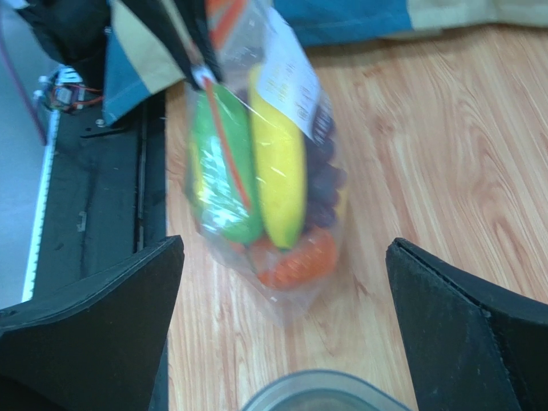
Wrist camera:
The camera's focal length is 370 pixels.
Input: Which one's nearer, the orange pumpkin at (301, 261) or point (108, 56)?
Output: the orange pumpkin at (301, 261)
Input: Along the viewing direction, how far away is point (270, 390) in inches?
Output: approx. 10.8 in
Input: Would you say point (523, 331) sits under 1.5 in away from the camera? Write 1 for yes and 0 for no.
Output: 0
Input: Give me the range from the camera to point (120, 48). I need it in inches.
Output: approx. 17.5 in
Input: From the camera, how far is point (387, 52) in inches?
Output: approx. 19.2 in
